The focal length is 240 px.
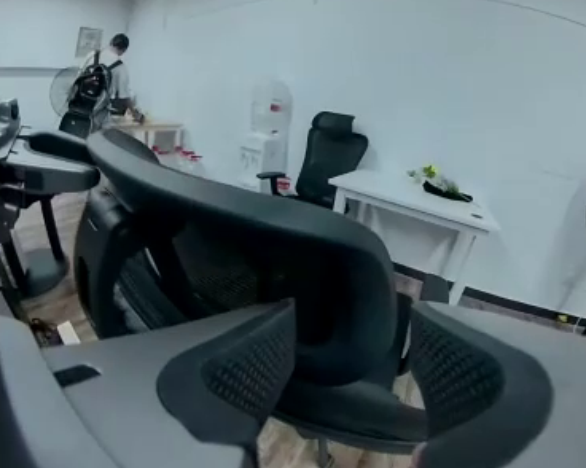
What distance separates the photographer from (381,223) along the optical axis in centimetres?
194.4

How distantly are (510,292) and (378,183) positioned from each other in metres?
1.452

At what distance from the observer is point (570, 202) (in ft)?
3.300

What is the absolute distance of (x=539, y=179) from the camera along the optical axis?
110.0 centimetres

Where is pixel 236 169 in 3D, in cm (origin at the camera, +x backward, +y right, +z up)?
(-264.5, -64.5, 69.6)

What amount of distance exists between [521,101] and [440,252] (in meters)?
1.327

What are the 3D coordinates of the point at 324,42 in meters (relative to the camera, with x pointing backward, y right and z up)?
(-1.637, 0.198, 1.625)

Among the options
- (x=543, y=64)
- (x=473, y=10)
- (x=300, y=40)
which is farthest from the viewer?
(x=300, y=40)

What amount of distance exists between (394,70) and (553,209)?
5.304ft

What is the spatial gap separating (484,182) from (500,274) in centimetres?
77.8

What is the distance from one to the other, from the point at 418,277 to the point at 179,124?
335.6 cm

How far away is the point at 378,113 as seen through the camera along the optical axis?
1.607 metres

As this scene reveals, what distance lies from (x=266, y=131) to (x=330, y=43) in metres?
0.958

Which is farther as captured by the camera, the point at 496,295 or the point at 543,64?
the point at 496,295

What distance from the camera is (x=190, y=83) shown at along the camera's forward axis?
8.947ft

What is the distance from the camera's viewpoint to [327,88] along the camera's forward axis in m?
1.766

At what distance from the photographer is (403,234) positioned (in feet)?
6.123

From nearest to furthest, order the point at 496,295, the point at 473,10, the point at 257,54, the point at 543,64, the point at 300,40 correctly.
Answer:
the point at 543,64
the point at 473,10
the point at 496,295
the point at 300,40
the point at 257,54

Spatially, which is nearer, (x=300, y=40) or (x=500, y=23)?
(x=500, y=23)

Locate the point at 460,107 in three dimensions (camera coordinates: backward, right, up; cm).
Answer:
(-125.2, 115.9, 85.9)

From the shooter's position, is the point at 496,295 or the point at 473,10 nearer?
the point at 473,10

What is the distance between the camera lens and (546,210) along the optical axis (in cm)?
113.3

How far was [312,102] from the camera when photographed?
188.6cm
